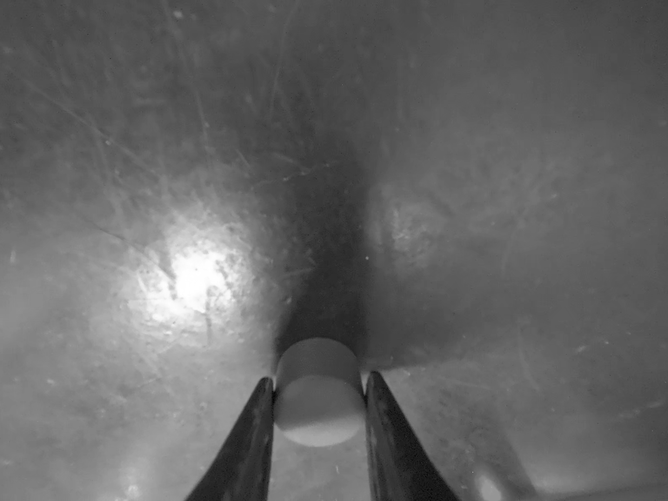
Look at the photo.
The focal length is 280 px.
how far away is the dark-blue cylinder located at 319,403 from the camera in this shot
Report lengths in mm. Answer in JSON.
{"value_mm": 91}
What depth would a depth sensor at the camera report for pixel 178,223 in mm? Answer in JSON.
{"value_mm": 79}
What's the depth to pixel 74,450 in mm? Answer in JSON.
{"value_mm": 114}
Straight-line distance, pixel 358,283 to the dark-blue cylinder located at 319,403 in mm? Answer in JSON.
{"value_mm": 37}
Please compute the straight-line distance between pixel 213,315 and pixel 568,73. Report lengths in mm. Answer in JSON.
{"value_mm": 117}
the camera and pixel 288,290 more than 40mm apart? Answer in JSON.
{"value": true}
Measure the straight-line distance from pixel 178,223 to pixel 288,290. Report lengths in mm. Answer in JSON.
{"value_mm": 38}
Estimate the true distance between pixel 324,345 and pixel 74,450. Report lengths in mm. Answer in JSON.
{"value_mm": 116}
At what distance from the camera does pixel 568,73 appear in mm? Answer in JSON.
{"value_mm": 71}
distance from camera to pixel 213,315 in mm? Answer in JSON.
{"value_mm": 92}
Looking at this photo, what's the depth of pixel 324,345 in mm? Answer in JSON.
{"value_mm": 95}
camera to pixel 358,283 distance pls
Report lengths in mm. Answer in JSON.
{"value_mm": 92}
